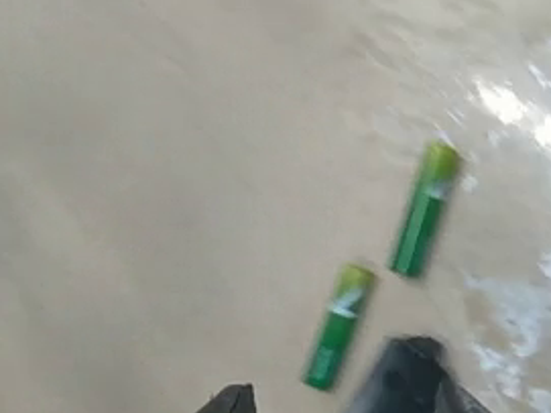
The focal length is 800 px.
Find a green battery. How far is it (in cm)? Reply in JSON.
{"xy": [354, 287], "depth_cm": 26.3}
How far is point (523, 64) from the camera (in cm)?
25.1
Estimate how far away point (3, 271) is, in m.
0.369
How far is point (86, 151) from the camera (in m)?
0.348
